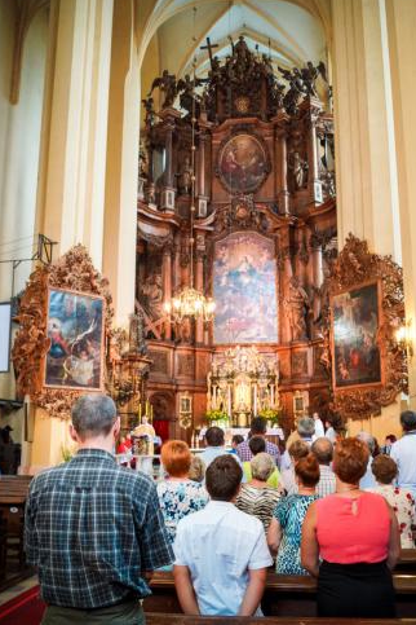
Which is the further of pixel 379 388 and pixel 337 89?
pixel 337 89

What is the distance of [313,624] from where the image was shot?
2355mm

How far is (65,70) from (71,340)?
592cm

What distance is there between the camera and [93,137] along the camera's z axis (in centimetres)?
1372

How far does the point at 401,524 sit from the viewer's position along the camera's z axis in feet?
13.2

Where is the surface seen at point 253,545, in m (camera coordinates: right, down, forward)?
(0.20, 0.99, 2.62)

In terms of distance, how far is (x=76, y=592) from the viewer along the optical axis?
2115 mm

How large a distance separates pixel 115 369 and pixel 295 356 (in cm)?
845

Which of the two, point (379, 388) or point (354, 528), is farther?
point (379, 388)

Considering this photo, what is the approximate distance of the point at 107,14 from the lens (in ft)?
48.9

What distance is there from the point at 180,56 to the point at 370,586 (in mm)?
24677

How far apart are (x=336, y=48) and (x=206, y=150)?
8.91 metres

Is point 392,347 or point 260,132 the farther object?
point 260,132

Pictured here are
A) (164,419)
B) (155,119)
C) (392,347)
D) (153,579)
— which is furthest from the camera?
(155,119)

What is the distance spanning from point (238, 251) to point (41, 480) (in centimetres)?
2001

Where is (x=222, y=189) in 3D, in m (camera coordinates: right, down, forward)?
(0.55, -4.54, 22.85)

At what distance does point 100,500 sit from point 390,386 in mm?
9729

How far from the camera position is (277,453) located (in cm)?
948

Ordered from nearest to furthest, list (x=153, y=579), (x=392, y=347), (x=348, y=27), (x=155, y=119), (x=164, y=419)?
(x=153, y=579) < (x=392, y=347) < (x=348, y=27) < (x=164, y=419) < (x=155, y=119)

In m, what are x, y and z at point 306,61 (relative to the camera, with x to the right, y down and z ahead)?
(3.84, -9.73, 23.85)

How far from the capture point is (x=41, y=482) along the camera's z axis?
225 centimetres

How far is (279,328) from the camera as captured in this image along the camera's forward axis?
21107 mm

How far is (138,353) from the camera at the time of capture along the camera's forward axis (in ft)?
56.0
